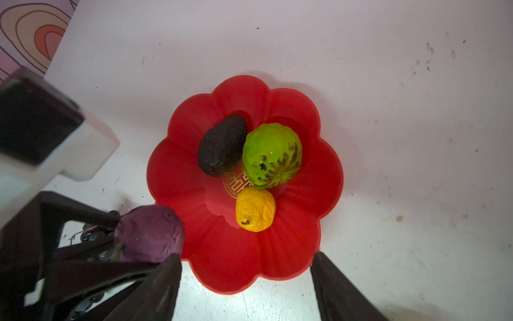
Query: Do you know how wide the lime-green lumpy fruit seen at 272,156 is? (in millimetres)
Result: Around 70 millimetres across.
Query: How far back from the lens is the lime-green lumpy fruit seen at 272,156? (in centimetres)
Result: The depth is 19.4 centimetres.
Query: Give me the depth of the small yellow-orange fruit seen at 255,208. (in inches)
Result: Looks like 8.2 inches.
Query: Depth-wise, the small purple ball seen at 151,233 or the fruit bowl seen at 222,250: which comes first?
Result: It looks like the small purple ball is nearer.
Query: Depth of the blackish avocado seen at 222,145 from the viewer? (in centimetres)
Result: The camera is 23.4 centimetres from the blackish avocado seen at 222,145.
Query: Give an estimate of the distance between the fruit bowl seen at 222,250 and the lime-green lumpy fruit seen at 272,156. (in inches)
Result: Looks like 5.4 inches.
